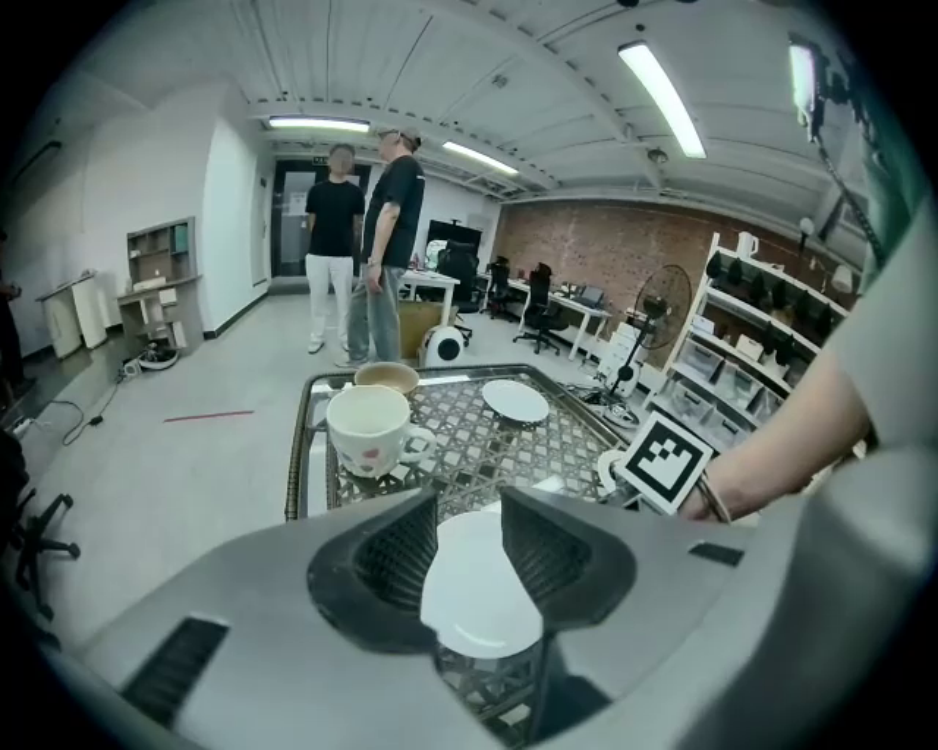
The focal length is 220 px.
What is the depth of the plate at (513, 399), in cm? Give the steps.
Physical size ~ 16.0 cm
Opposite edges: (483, 388), (548, 414)
Apparent size = sqrt((548 - 483)**2 + (414 - 388)**2) = 70 px
Depth = focal length * physical size / apparent size = 220 * 16.0 / 70 = 50.3 cm
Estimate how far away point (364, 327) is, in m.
1.50
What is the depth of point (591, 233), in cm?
292.9
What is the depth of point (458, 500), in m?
0.28
